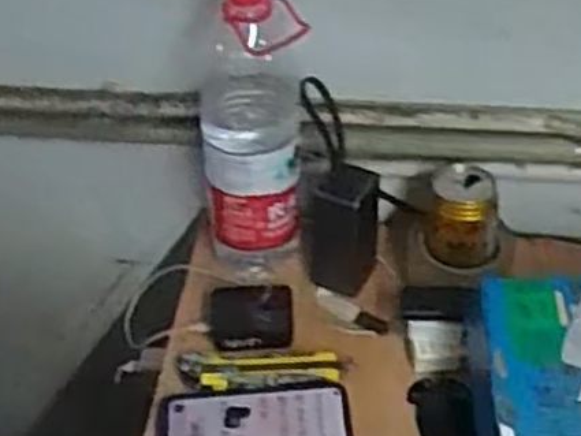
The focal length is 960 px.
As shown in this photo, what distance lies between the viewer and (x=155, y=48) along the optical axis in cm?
91.1

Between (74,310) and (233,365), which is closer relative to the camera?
(233,365)

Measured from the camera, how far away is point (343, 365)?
868 mm

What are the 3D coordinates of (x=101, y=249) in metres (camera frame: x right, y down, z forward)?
(-0.218, 0.036, 1.111)

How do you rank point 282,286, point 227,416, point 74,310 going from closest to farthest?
point 227,416 < point 282,286 < point 74,310

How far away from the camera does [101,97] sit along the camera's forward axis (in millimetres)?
933

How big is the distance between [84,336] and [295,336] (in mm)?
434

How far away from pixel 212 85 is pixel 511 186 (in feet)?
1.047

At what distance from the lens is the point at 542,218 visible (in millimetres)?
1016

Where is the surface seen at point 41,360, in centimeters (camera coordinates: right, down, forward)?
(-32.5, 18.6, 125.3)

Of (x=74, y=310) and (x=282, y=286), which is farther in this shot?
(x=74, y=310)

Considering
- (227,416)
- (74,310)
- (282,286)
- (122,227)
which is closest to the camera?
(227,416)

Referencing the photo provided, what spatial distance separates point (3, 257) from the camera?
1118 mm

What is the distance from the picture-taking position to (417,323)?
34.01 inches

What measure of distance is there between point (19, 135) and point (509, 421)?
0.559 m

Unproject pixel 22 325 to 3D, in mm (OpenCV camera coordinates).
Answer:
(-337, 136, 1208)

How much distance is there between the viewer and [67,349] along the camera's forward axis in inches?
49.04

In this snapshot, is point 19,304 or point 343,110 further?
point 19,304

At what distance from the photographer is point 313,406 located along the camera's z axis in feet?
2.728

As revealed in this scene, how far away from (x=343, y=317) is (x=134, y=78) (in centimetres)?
30.7

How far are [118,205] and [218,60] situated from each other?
23.6 centimetres

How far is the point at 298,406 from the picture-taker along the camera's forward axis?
835mm
